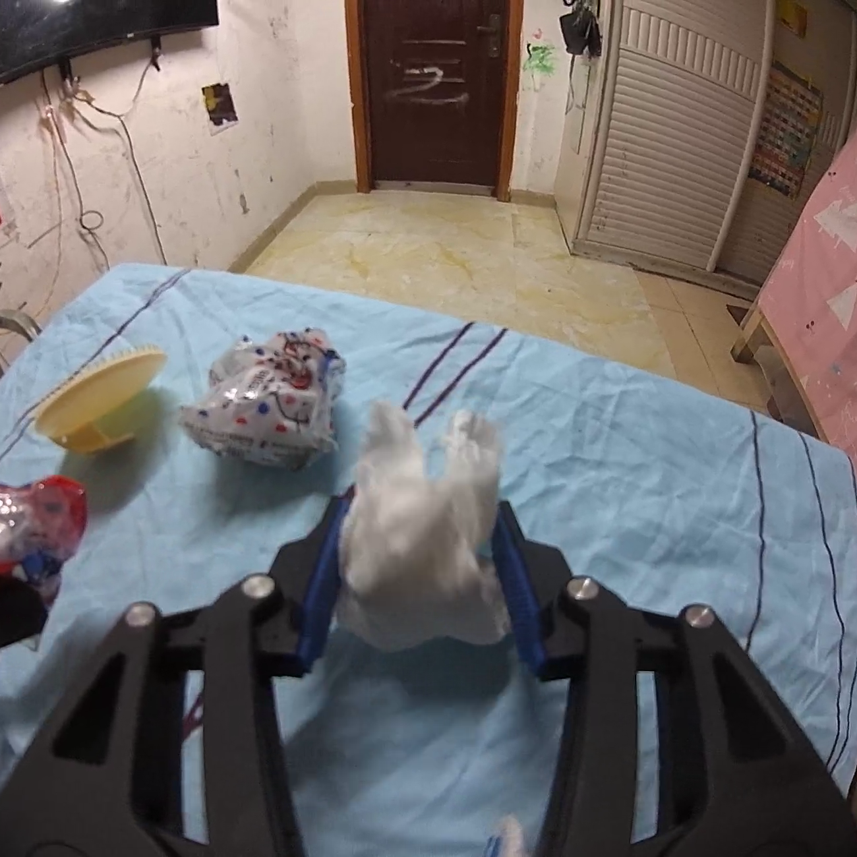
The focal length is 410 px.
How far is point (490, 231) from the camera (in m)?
1.835
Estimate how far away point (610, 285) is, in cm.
155.9
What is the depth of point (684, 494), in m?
0.136
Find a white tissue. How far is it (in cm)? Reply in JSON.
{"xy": [417, 581], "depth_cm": 8.4}
